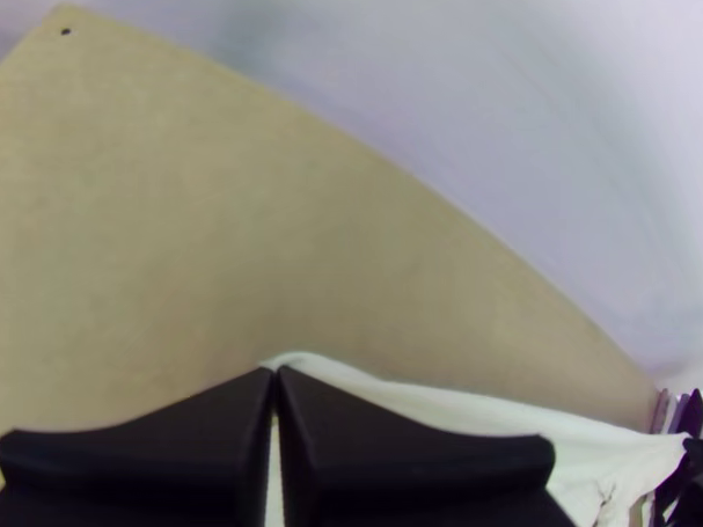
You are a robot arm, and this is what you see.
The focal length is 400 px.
Check whether the distance from the camera to point x=547, y=287 exceeds 0.7 m. Return a boolean.
False
At what distance from the camera does point x=129, y=361 appear? Answer in a sentence.
Point x=129, y=361 sits 0.16 m from the camera.
is point x=512, y=117 behind point x=344, y=203 depth-wise
Return a boolean.
True
Which sits closer to the camera, point x=600, y=246 or point x=423, y=265, in this frame? Answer in a sentence.
Measured from the camera, the closer of point x=600, y=246 and point x=423, y=265 is point x=423, y=265.
Could you estimate how far point x=436, y=405 is from the camera? Answer in a sentence.
From the lens, point x=436, y=405 is about 0.25 m away.
